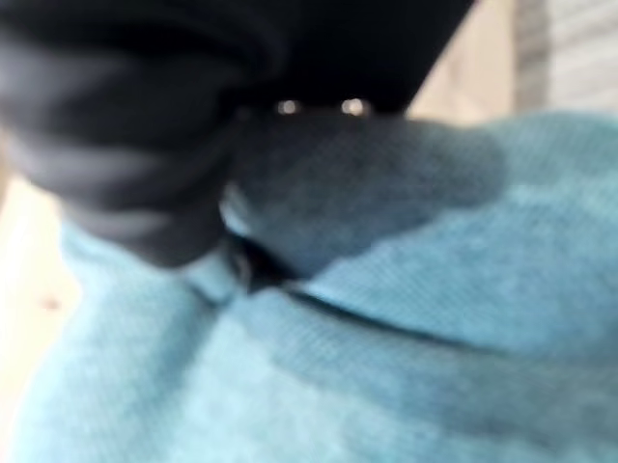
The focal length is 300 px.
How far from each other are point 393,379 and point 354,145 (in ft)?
0.210

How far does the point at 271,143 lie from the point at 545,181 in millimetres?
74

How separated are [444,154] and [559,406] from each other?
0.237ft

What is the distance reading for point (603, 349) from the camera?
8.1 centimetres

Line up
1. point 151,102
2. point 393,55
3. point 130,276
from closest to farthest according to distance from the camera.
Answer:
point 151,102 → point 393,55 → point 130,276

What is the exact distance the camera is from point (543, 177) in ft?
0.262

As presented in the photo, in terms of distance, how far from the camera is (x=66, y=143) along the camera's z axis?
4.7cm

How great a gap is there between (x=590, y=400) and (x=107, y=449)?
130 millimetres

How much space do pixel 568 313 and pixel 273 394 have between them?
0.266ft

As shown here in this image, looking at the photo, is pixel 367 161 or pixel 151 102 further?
pixel 367 161

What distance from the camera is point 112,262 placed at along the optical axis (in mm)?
97

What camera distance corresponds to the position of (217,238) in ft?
0.259

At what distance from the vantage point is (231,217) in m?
0.088

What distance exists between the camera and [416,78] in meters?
0.076

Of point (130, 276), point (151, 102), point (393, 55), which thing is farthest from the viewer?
point (130, 276)

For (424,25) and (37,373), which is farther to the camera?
(37,373)

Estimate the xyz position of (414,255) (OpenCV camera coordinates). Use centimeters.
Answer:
(3.3, 0.2, 8.3)

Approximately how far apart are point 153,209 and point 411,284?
66 millimetres

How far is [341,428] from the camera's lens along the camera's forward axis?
8.0 cm

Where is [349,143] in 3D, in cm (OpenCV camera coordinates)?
(1.5, -2.9, 8.6)

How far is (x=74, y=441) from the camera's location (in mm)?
84

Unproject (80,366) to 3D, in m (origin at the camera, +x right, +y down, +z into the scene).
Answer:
(-0.063, 0.035, 0.090)

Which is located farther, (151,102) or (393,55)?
(393,55)
